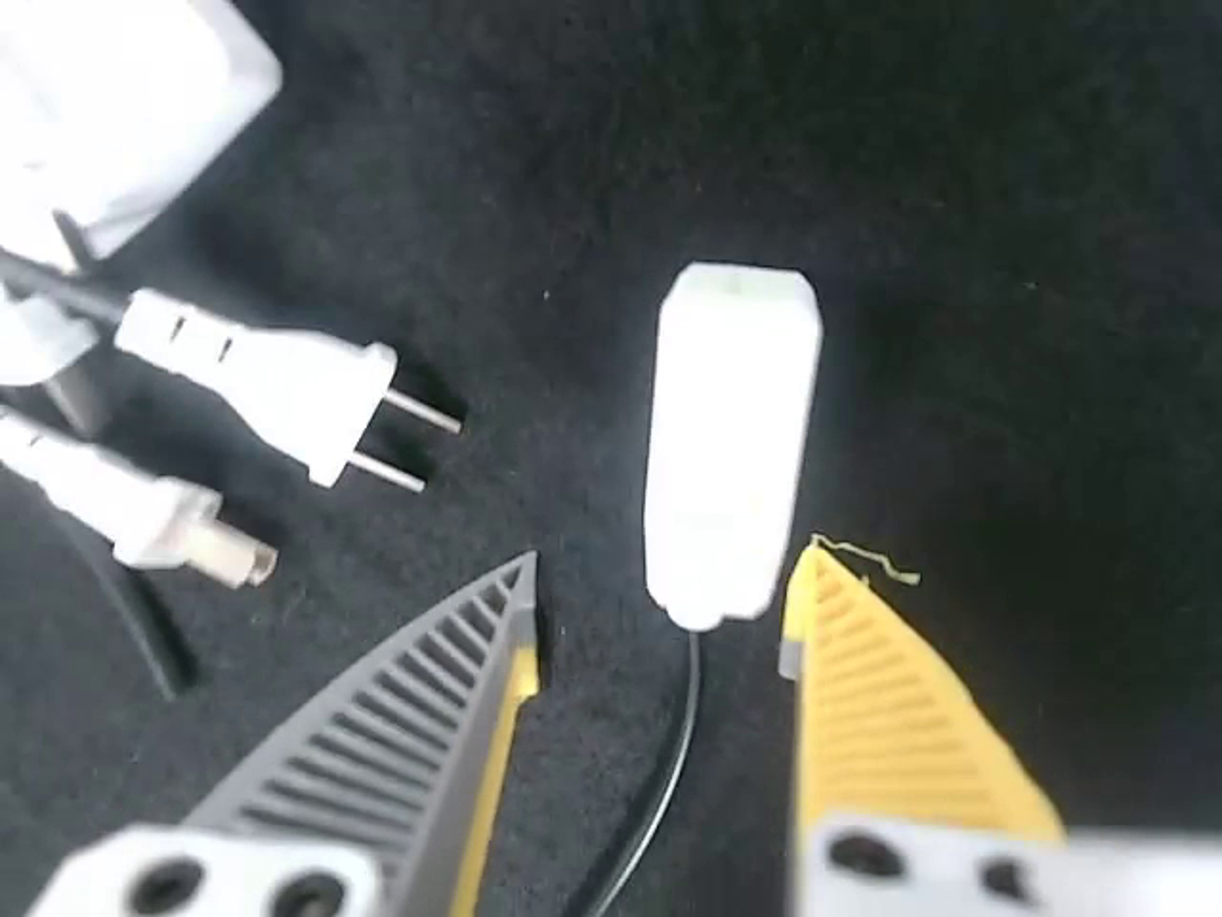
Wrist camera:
> If the white flat-bodied two-prong plug were moved halfway toward the white rectangular outlet socket block @ (730, 423), would it then be right of the white rectangular outlet socket block @ (730, 423) in the camera's view?
No.
> Numbering them 1 and 2 from the left in this photo, which gets number 1, the white flat-bodied two-prong plug or the white rectangular outlet socket block @ (730, 423)?
The white flat-bodied two-prong plug.
